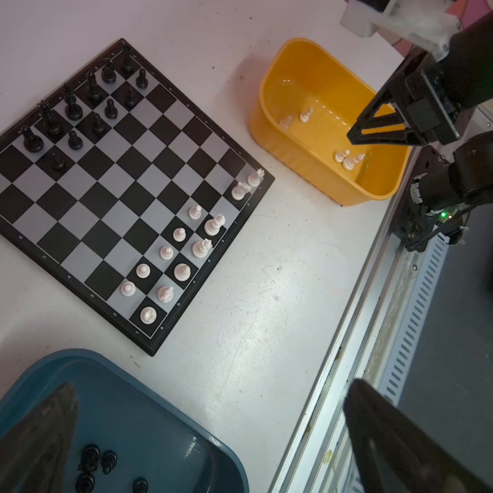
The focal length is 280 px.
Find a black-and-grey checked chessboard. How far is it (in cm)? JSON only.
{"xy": [91, 218], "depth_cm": 32.5}
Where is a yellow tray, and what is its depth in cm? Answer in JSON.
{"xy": [307, 79], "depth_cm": 45.4}
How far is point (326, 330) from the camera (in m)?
0.398
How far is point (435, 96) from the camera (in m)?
0.217
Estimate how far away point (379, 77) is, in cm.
53.5
